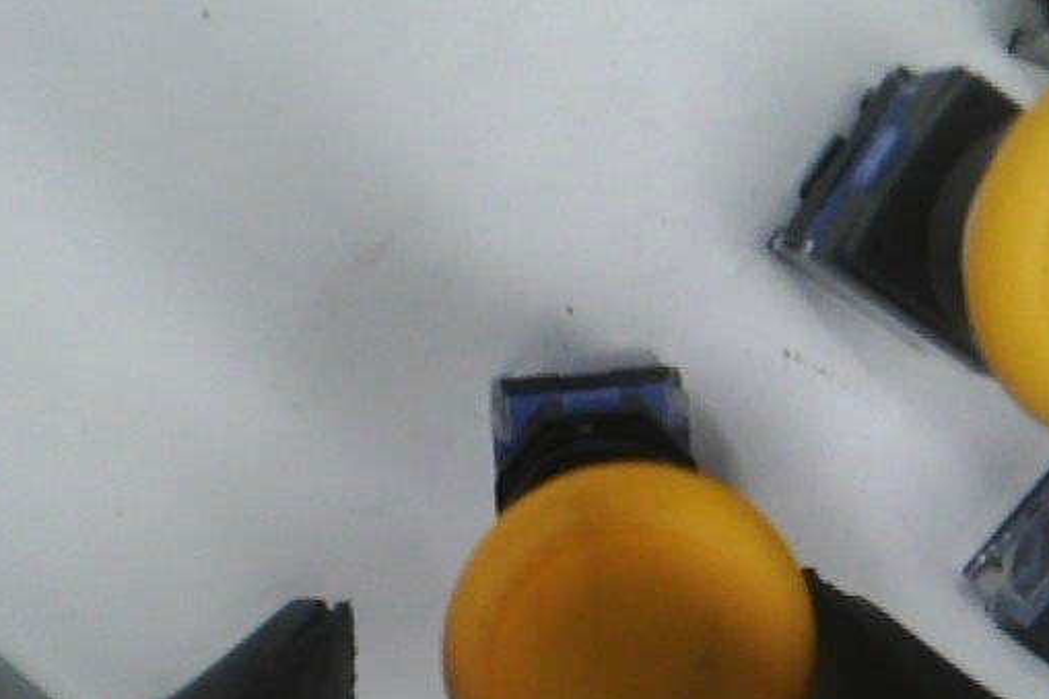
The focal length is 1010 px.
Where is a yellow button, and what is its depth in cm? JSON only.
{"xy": [629, 631], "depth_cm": 10.1}
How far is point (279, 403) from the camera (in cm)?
17.1
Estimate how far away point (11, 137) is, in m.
0.160
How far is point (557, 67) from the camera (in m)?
0.161
